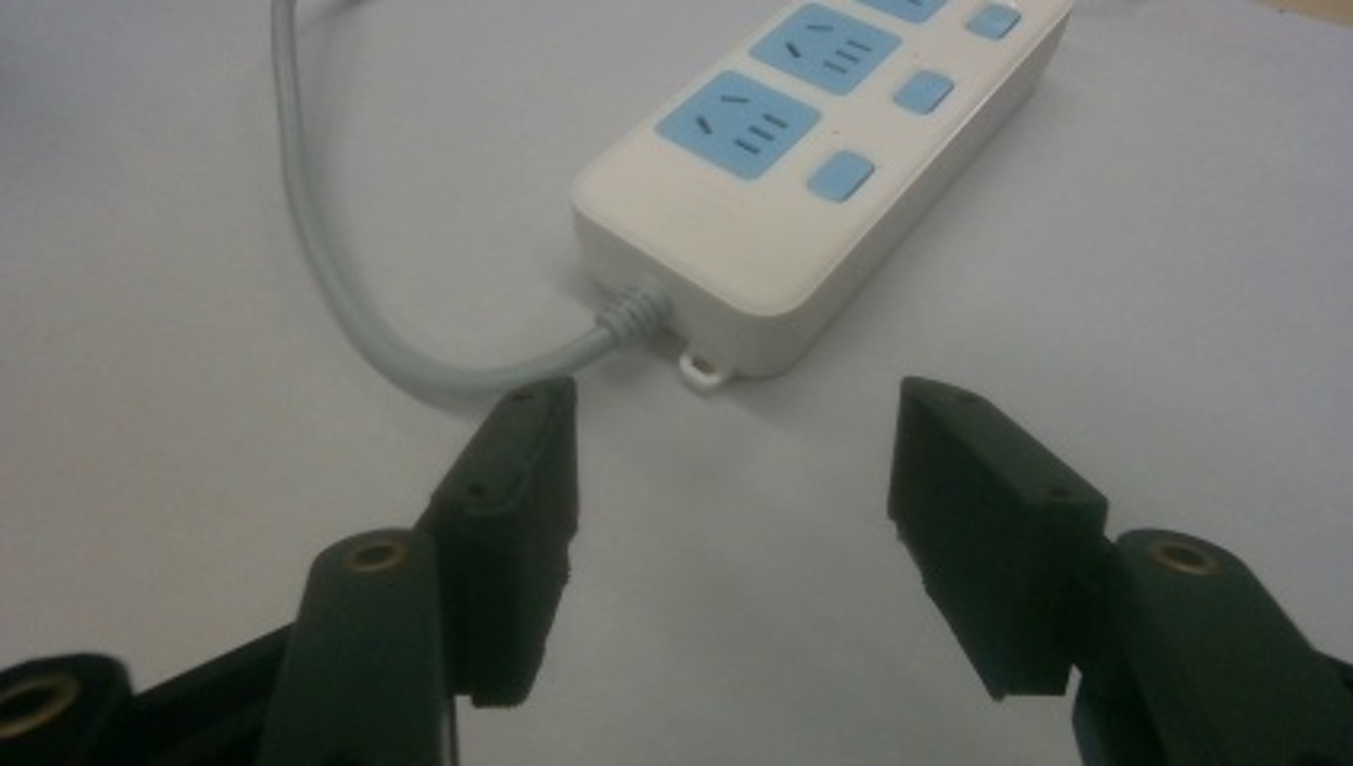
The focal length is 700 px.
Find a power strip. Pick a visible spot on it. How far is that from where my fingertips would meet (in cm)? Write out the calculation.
Where the fingertips would meet: at (730, 423), depth ≈ 11.2 cm
Power strip: at (748, 202), depth ≈ 17.3 cm
Forward = object depth − fingertip depth = 17.3 − 11.2 = 6.1 cm
Right of the fingertips ≈ 0.9 cm
Down from the fingertips ≈ -5.1 cm
Total distance = √(forward² + right² + down²) = √(6.1² + 0.9² + (-5.1)²) = 8.0 cm
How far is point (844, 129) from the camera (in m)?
0.185
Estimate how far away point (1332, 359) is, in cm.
17.7
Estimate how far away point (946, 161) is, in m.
0.189
